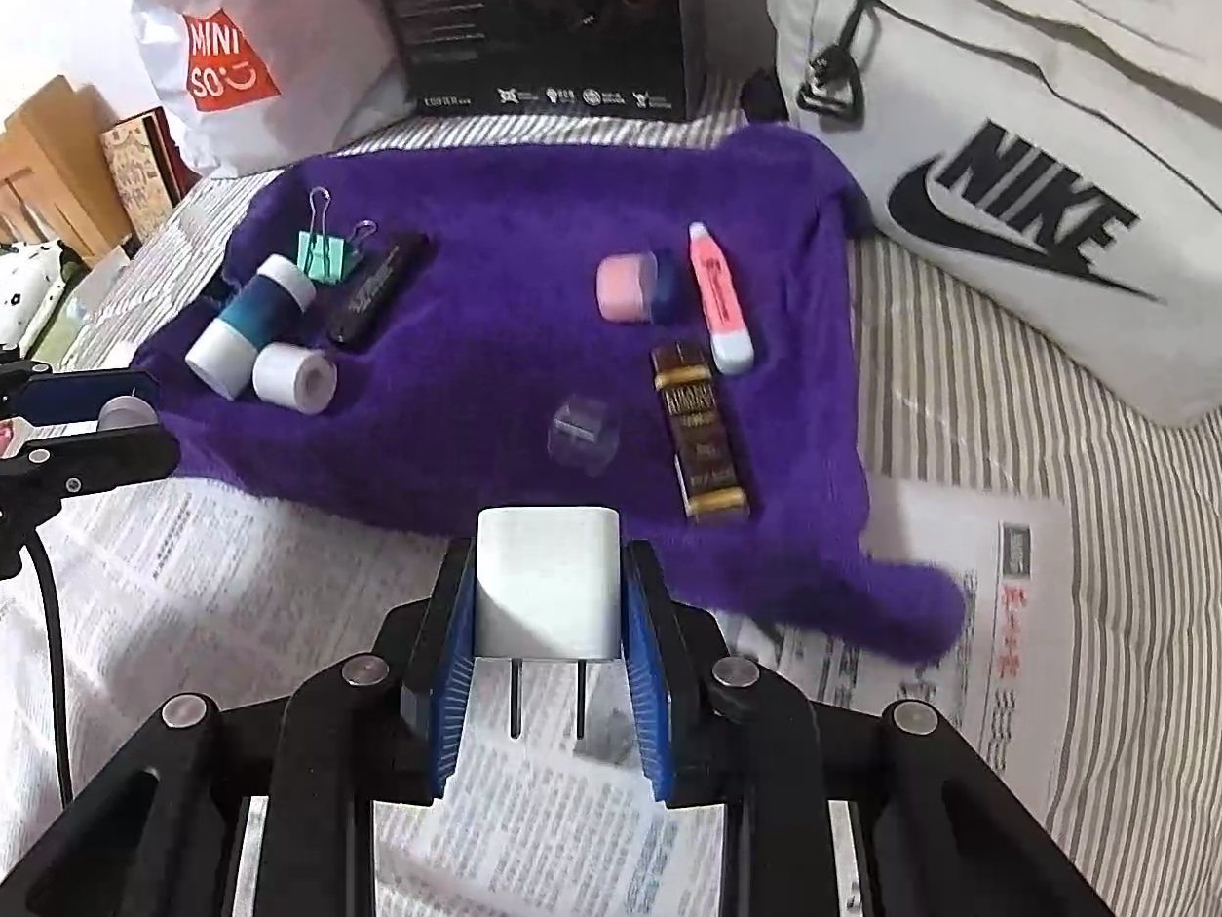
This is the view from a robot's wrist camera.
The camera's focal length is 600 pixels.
A grasp on the white charger block seen at 547,566 requires a jaw opening of about 2.6 centimeters.
Of the pink pen seen at 720,302 and the white charger block seen at 547,566, the lower depth value goes to the white charger block.
The straight-line distance between the newspaper seen at 547,883 and the purple towel seen at 433,434 is 18.2 centimeters.
Weighing the newspaper seen at 547,883 against the purple towel seen at 433,434 for camera distance, the nearer is the newspaper.
